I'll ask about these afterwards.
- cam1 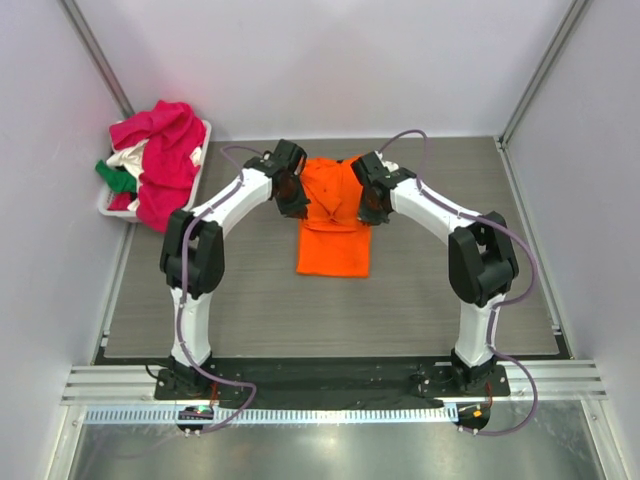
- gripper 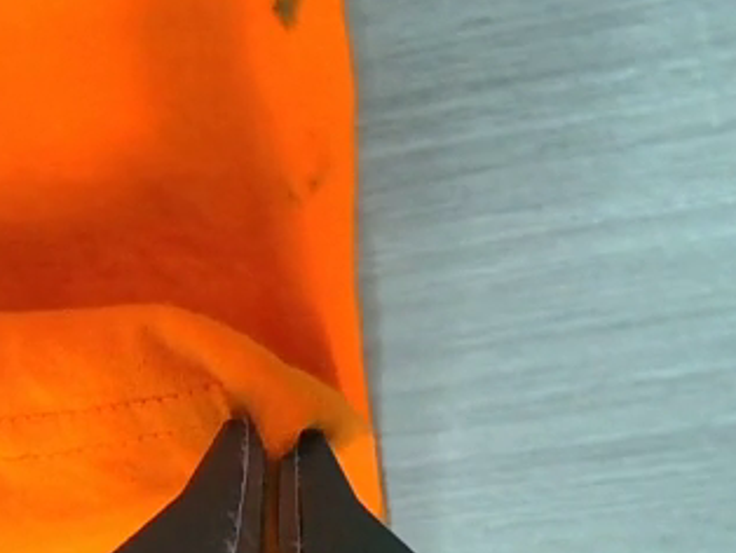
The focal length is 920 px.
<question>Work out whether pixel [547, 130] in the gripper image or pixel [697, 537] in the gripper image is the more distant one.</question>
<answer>Pixel [697, 537] in the gripper image</answer>
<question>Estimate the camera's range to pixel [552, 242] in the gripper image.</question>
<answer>~7.9 in</answer>
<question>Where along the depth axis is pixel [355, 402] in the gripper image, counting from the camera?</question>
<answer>~8.1 in</answer>
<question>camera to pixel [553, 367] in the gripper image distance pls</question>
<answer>~8.3 in</answer>
